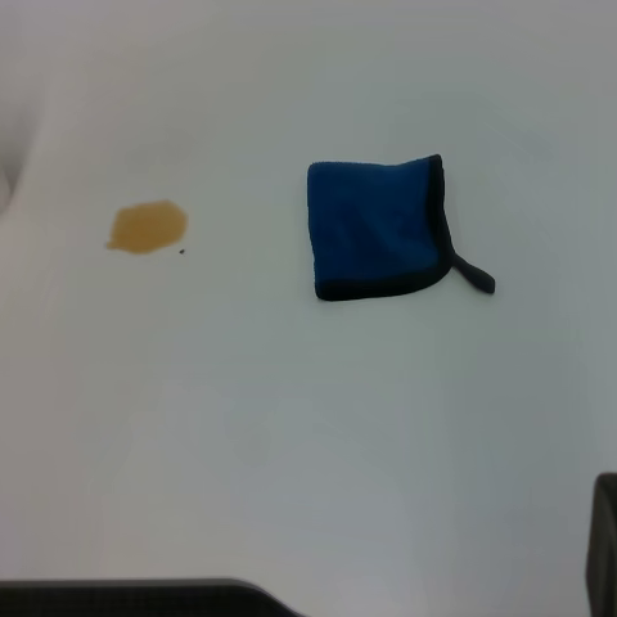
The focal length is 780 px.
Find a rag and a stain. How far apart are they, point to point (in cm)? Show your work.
Rag: at (369, 228), depth ≈ 58.3 cm
Stain: at (145, 228), depth ≈ 60.8 cm
Gap in the image plane ≈ 17.4 cm
Depth gap = 60.8 − 58.3 = 2.5 cm
Straight-line distance = √(gap in the image plane² + depth gap²) = √(17.4² + 2.5²) = 17.6 cm
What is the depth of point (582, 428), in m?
0.500
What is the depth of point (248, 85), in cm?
68.5
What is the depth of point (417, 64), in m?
0.687
